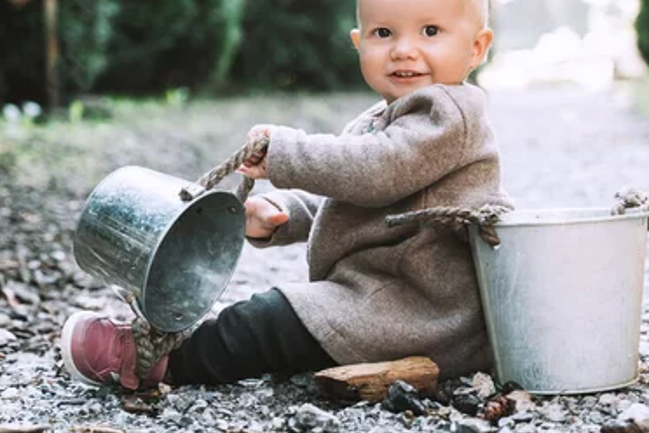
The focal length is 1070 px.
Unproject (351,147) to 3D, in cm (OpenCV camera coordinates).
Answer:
(6, -15, 227)

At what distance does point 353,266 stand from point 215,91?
10075 millimetres

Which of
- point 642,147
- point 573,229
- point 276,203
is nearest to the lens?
point 573,229

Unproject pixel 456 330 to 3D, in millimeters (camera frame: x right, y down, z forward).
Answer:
(297, 258, 2425)

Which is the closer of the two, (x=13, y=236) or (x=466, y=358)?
(x=466, y=358)

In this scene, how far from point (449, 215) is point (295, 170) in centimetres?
34

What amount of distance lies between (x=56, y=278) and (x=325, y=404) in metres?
1.64

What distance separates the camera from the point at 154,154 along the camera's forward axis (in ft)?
21.4

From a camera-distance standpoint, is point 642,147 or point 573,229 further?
point 642,147

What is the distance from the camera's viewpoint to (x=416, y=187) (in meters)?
2.33

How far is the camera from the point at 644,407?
2093 mm

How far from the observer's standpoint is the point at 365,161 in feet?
7.41

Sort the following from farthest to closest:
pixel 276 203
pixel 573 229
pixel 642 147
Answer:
pixel 642 147, pixel 276 203, pixel 573 229

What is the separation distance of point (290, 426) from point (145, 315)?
1.36ft

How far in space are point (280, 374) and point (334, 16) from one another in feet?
37.5

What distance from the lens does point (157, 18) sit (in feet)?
33.9

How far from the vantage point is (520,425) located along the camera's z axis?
2103 mm

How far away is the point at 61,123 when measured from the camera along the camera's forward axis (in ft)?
24.7

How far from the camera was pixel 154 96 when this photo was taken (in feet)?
36.0

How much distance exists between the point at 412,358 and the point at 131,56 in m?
8.42

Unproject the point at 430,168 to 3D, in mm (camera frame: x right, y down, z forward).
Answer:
(228, -103, 2308)

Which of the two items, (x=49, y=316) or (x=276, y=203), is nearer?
(x=276, y=203)

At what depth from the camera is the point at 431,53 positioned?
2365mm
